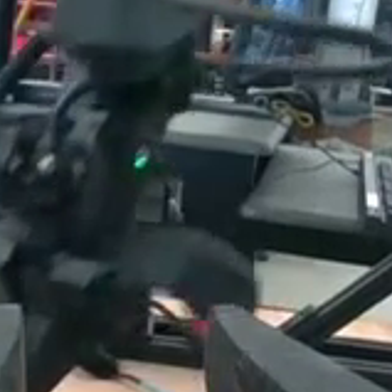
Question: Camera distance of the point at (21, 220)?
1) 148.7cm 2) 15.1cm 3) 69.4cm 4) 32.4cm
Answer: 4)

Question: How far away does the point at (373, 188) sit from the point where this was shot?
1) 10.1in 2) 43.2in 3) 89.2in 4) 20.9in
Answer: 2)

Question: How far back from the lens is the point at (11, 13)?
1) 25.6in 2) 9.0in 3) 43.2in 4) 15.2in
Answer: 3)

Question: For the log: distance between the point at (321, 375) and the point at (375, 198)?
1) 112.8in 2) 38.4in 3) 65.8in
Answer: 2)

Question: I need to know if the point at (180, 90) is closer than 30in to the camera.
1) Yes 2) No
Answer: 1)

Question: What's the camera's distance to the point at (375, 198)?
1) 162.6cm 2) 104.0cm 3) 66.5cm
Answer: 2)

